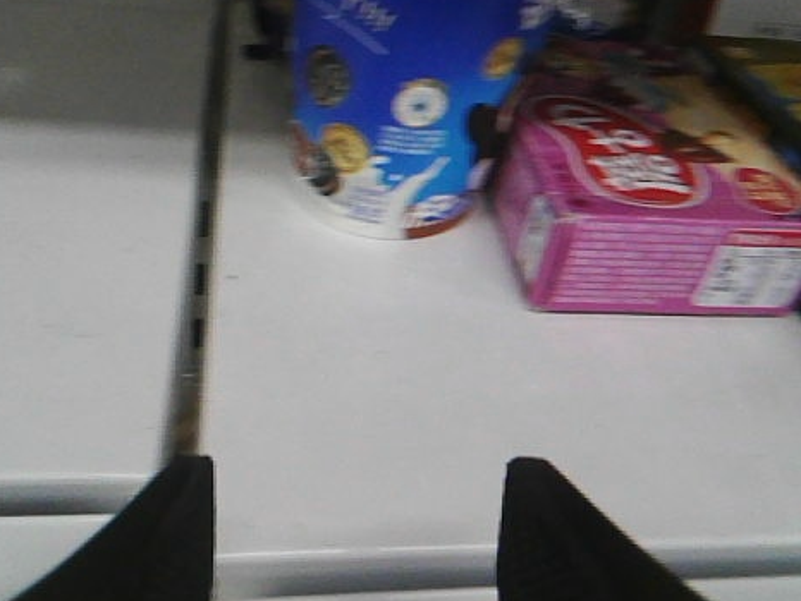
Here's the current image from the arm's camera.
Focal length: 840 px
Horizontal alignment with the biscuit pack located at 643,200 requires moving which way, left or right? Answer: right
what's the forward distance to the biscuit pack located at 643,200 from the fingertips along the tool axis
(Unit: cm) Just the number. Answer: 14.0
